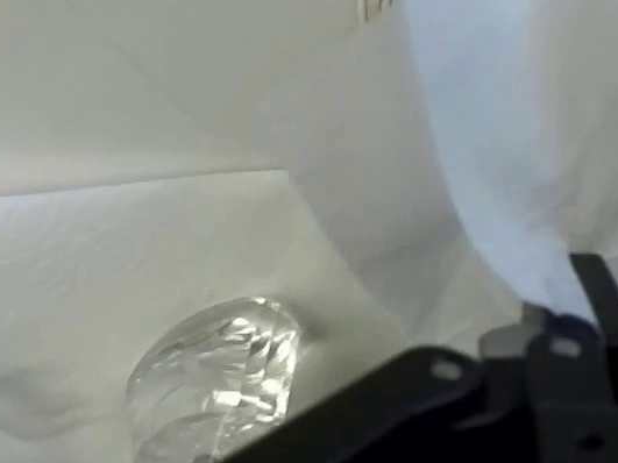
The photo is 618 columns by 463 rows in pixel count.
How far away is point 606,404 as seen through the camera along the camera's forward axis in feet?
0.339

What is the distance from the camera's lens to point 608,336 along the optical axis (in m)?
0.131

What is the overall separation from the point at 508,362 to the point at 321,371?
27.6 cm

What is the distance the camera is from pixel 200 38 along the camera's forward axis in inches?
12.81

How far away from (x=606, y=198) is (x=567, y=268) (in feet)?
0.054

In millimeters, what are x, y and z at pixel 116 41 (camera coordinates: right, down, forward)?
(-70, -71, 325)

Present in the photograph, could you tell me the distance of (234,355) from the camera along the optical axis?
365mm

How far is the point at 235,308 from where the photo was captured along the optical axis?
37.6 centimetres

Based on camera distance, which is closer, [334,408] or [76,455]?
[334,408]

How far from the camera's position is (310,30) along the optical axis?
0.325 metres

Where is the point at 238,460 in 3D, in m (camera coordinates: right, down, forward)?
(-0.008, 0.027, 0.103)

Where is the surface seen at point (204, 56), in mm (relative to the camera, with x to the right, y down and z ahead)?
(-39, -66, 329)

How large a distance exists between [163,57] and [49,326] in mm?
130

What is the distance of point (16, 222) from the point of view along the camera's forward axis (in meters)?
0.355

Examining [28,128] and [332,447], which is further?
[28,128]

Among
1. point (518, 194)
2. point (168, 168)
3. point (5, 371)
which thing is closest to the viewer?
point (518, 194)

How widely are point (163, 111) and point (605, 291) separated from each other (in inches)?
9.07

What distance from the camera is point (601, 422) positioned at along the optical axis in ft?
0.321

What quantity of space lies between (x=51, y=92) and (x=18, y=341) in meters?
0.114

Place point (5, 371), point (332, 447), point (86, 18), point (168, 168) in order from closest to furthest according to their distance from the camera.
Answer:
1. point (332, 447)
2. point (86, 18)
3. point (168, 168)
4. point (5, 371)

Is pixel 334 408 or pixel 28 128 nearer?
pixel 334 408

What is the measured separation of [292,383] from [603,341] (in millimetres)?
278

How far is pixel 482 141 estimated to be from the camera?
16.0 cm
